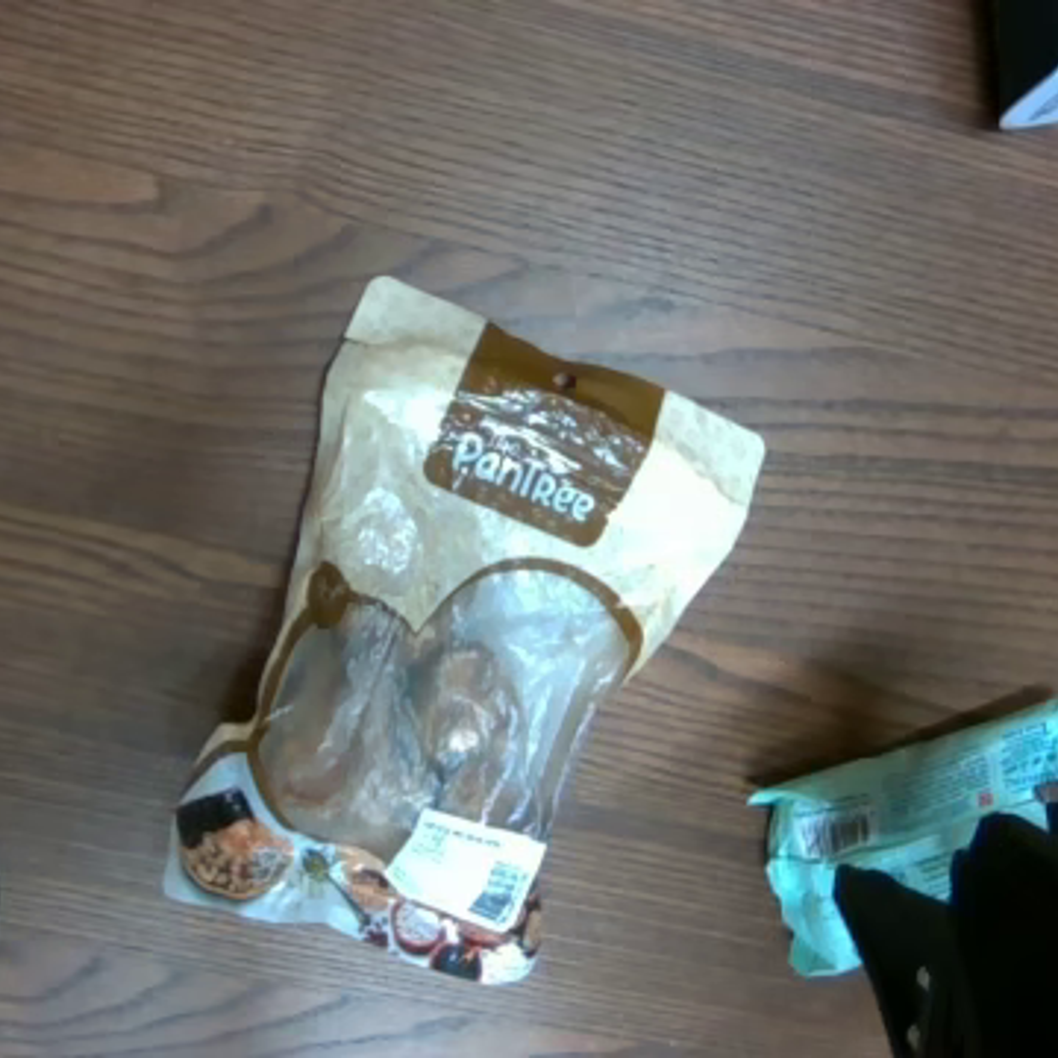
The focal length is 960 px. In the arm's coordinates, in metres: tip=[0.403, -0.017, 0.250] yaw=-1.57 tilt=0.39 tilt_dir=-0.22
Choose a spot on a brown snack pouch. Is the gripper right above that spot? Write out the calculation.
Brown snack pouch: at (530, 486)
Going straight down, the gripper lands at: (374, 577)
Error right in the image ≈ 0.054 m
Error up in the image ≈ 0.031 m
Image right, in the arm's axes = (cos(yaw), sin(yaw)) = (cos(-1.57), sin(-1.57)) = (0.001, -1.000)
Image up, in the arm's axes = (-sin(yaw), cos(yaw)) = (1.000, 0.001)
Move = error right × image right + error up × image up = 0.054 × (0.001, -1.000) + 0.031 × (1.000, 0.001) = (0.031, -0.054) m
Goal = tip + move = (0.403, -0.017) + (0.031, -0.054) = (0.434, -0.071) m
Length of the move = √(0.031² + (-0.054)²) = 0.062 m
Lined up (within 0.02 m)? 0.062 ≥ 0.02, so no
